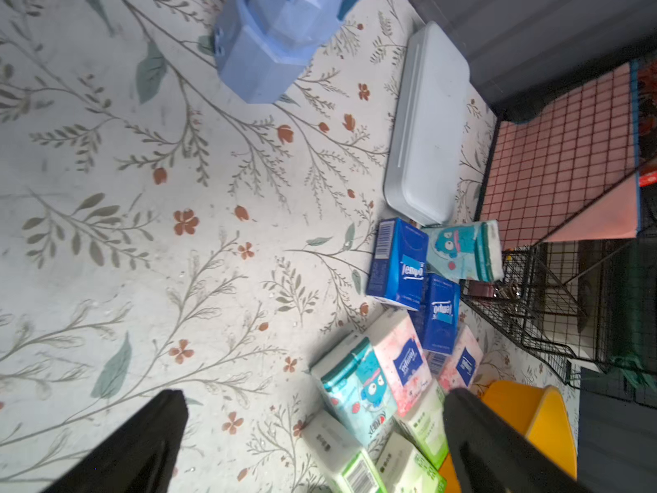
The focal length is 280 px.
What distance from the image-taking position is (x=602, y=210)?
0.296 m

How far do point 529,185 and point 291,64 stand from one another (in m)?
0.336

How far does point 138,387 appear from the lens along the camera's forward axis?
0.520 feet

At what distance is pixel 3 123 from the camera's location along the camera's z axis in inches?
5.05

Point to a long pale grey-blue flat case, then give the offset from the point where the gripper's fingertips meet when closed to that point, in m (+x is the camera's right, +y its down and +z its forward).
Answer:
(424, 127), offset (0.104, -0.165, 0.196)

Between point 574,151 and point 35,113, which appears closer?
point 35,113

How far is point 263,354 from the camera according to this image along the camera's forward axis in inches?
8.14

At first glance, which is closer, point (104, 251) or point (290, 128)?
point (104, 251)

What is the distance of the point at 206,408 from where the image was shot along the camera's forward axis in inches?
7.12

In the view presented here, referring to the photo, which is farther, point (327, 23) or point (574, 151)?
point (574, 151)

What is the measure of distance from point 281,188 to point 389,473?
0.258 m

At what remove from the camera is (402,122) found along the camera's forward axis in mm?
294

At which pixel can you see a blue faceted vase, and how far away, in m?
[266, 51], 0.163 m

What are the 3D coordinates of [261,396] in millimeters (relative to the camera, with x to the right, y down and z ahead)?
(-51, 106, 205)

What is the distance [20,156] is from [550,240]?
443 mm

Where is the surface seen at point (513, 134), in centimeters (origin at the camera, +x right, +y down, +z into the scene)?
(26.5, -15.2, 42.0)

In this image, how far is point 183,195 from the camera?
17.8 centimetres

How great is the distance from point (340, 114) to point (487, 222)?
0.168 meters

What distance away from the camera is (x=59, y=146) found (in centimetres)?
14.1
